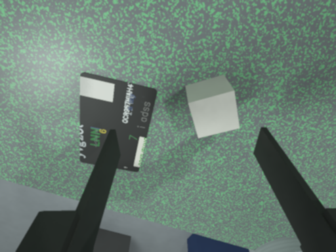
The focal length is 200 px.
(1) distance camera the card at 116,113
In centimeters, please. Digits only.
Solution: 15
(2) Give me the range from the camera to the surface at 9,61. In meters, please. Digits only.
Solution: 0.13
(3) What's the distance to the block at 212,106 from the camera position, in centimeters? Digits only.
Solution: 12
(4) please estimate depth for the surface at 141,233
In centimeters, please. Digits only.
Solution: 139
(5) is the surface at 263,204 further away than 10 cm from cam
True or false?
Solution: true
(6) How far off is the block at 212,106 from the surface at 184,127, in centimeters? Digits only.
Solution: 4
